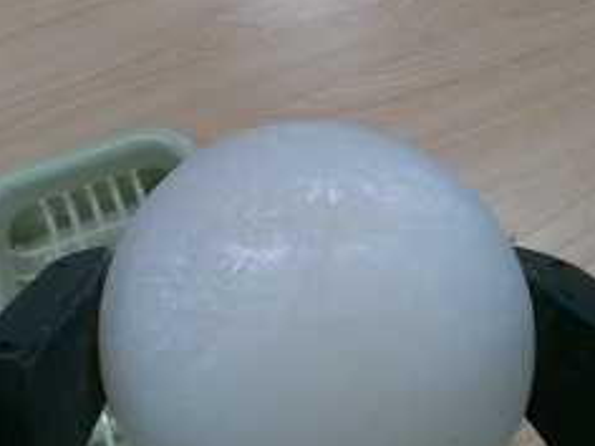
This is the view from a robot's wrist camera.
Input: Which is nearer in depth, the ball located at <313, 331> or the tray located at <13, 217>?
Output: ball
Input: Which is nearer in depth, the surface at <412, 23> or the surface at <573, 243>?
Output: surface at <573, 243>
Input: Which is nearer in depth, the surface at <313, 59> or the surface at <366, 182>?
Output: surface at <366, 182>
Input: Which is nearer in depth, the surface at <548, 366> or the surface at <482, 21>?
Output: surface at <548, 366>
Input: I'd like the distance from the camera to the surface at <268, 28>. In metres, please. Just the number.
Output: 0.270
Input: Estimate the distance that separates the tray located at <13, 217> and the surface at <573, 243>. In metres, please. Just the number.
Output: 0.215
